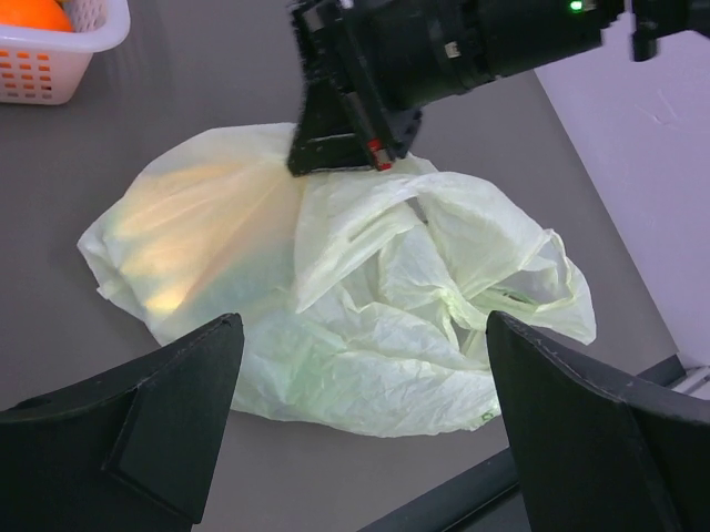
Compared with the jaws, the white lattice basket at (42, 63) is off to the left.
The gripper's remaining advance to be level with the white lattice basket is 20 centimeters.
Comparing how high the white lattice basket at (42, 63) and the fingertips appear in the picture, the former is higher.
